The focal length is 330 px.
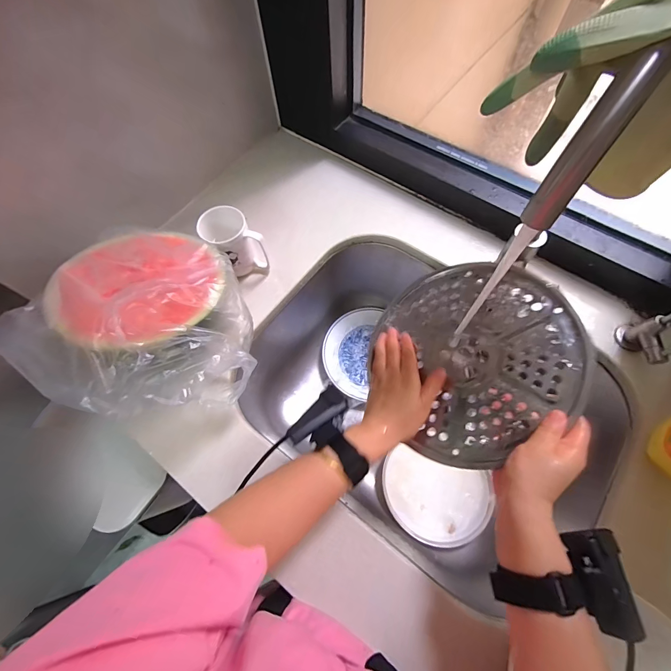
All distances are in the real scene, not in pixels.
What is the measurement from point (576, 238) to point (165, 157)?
72.2 centimetres

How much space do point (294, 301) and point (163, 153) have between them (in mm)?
362

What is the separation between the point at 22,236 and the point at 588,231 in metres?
0.85

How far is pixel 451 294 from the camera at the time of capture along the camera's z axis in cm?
44.1

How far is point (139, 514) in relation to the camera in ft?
1.63

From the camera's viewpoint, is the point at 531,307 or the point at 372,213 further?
the point at 372,213

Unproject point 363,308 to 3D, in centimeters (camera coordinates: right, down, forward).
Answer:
(6.3, -6.0, 74.5)

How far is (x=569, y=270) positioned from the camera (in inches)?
22.11

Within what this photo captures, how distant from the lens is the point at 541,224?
0.24 metres

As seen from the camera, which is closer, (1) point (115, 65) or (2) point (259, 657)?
(2) point (259, 657)

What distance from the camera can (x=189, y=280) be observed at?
1.397 ft

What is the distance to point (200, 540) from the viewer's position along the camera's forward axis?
0.905 ft

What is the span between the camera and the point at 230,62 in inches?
23.30

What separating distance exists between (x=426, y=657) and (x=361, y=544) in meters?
0.12

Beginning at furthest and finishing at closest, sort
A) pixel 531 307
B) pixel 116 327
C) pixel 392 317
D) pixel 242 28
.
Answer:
pixel 242 28
pixel 392 317
pixel 531 307
pixel 116 327

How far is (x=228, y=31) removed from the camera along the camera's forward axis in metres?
0.56

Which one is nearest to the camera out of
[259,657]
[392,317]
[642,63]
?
[642,63]

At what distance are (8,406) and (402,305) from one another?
0.63 metres

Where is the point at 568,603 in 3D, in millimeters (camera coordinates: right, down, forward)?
(183, 211, 261)

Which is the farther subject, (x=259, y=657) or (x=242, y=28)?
(x=242, y=28)

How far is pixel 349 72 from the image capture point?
1.966 feet

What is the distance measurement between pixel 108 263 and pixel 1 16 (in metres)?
0.27

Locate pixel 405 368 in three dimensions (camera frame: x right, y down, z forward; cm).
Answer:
(8.5, 4.1, 40.5)
